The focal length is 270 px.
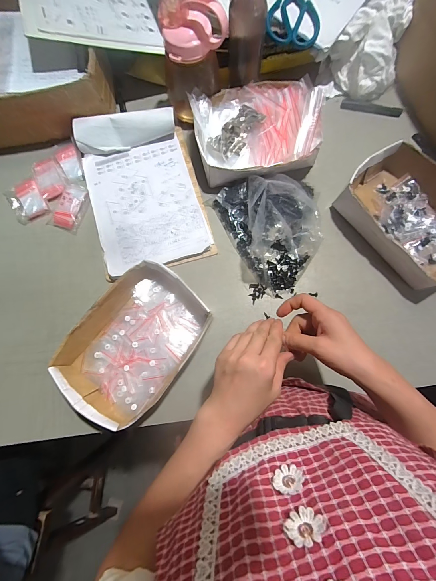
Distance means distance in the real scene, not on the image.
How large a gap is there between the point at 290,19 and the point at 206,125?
0.826 feet

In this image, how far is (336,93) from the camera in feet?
2.034

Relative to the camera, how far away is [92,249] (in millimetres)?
528

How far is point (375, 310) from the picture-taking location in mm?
503

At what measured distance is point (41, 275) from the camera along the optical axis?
1.738 ft

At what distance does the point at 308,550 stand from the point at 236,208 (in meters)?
0.480

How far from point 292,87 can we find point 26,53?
52.0cm

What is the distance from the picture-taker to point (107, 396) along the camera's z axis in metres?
0.459

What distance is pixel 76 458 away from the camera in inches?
42.48

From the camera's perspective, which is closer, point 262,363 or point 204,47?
point 262,363

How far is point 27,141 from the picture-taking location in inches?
22.48

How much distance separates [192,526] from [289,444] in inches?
4.21

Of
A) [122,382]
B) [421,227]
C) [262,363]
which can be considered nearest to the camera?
[262,363]

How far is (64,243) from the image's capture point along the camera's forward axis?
53.8 centimetres

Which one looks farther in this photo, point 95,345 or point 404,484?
point 95,345

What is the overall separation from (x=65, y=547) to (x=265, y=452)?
4.801 ft

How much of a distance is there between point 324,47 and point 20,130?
0.633 metres

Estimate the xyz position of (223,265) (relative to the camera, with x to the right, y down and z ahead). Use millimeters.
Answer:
(11, -50, 522)

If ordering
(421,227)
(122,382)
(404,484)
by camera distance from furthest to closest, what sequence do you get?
1. (421,227)
2. (122,382)
3. (404,484)

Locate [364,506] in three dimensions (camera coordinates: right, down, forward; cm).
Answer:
(10.5, 15.4, 19.1)

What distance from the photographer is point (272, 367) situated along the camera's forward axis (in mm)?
318

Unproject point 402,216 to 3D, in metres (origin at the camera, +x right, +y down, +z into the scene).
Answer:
(0.363, -0.146, 0.525)

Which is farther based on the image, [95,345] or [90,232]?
[90,232]
